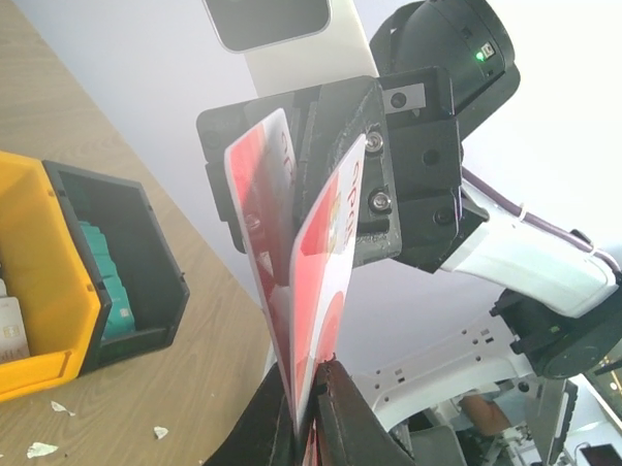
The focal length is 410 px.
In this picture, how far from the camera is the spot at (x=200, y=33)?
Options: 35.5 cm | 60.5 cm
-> 60.5 cm
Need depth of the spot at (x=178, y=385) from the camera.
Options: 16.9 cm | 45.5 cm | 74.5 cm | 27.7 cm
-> 45.5 cm
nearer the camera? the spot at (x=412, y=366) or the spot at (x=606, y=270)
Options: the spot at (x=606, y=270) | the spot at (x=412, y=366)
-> the spot at (x=606, y=270)
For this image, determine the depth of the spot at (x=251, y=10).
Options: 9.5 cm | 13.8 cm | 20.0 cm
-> 13.8 cm
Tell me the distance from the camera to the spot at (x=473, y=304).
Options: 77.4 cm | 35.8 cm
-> 77.4 cm
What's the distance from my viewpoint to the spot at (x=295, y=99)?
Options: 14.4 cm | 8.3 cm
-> 14.4 cm
